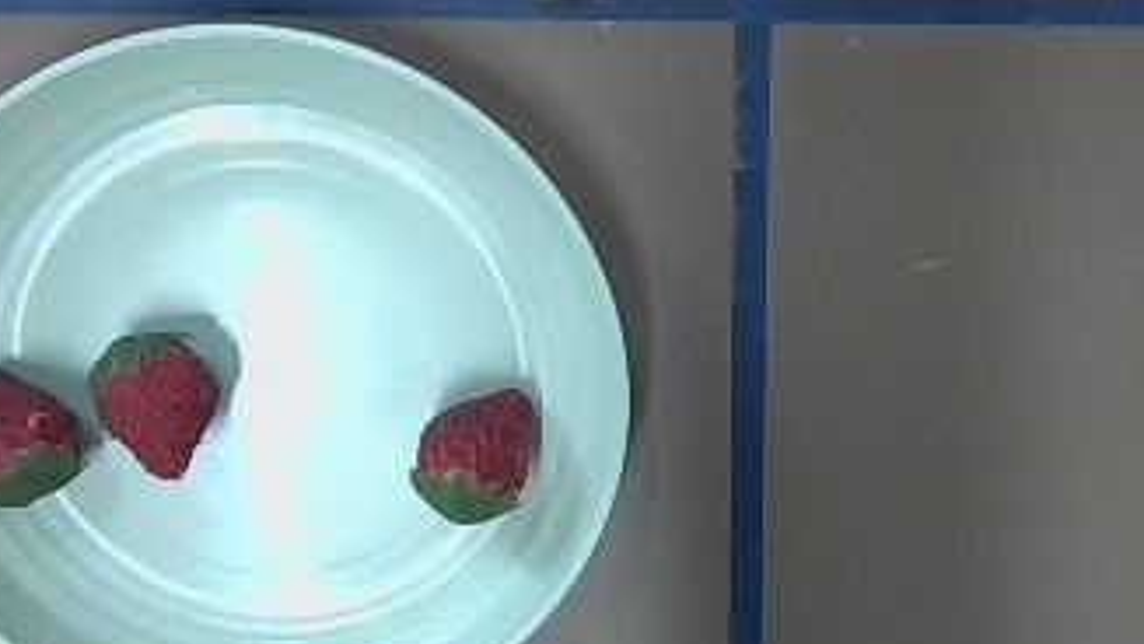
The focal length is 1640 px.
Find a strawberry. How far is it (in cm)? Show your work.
Location: (474, 453)
Edges: (453, 518), (497, 389)
Apparent size = sqrt((497 - 453)^2 + (518 - 389)^2) = 136 px
True size: about 3.7 cm
Distance from the camera = focal length * true size / apparent size = 1640 * 3.7 / 136 = 44.6 cm
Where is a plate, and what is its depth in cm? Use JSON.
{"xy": [264, 190], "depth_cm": 44.0}
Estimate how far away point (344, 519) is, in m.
0.462
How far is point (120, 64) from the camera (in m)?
0.417
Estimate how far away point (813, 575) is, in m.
0.485
